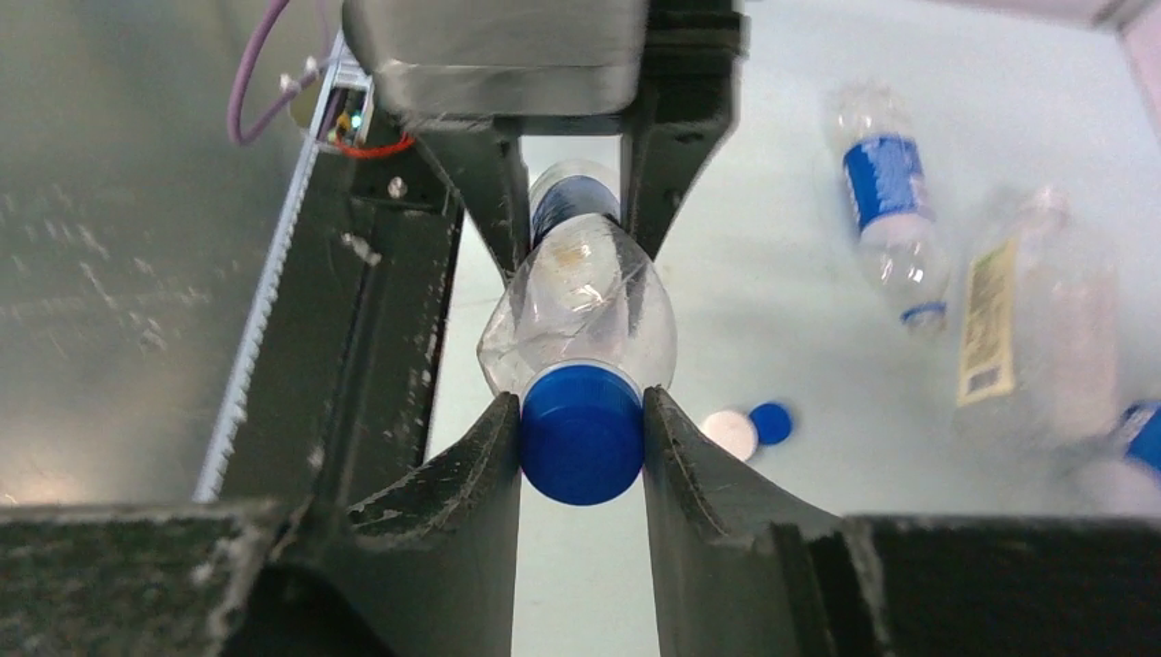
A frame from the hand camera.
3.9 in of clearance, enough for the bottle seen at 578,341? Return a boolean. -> true
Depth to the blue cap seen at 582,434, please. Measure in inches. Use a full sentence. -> From where the picture was taken, the blue cap seen at 582,434 is about 5.2 in away.
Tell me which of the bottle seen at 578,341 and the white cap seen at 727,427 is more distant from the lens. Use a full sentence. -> Of the bottle seen at 578,341 and the white cap seen at 727,427, the one farther from the camera is the white cap.
